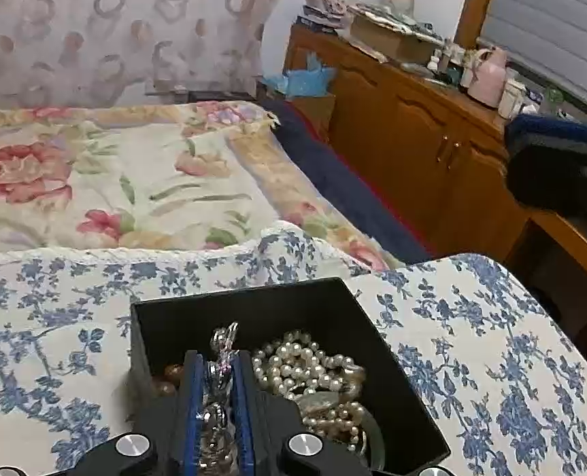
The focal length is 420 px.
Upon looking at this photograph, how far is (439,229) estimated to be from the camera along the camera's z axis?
4.997 ft

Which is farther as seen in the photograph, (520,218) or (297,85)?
(297,85)

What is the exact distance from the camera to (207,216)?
848 millimetres

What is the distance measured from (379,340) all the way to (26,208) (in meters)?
0.762

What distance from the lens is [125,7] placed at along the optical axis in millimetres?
1558

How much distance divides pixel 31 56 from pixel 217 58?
897mm

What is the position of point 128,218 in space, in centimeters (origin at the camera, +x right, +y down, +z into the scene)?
(-32.2, -4.1, 77.6)

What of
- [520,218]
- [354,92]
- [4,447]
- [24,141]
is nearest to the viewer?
[4,447]

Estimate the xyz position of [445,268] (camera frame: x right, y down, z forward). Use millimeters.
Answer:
(156, 29, 407)

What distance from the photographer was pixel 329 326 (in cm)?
26.1

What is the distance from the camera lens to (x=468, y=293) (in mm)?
387

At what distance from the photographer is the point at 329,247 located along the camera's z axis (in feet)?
2.710

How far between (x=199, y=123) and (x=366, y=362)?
1099mm

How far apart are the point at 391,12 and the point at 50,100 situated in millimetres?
1613

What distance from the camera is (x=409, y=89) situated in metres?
1.538

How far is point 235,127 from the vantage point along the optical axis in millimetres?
1220

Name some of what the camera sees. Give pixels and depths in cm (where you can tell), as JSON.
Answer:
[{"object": "black box", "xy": [385, 375], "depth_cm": 22.1}, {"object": "bed", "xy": [56, 177], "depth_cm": 82.7}, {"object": "pearl strand", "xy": [307, 361]}, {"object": "silver chain", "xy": [219, 388]}]

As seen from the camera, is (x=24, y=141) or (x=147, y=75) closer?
(x=24, y=141)
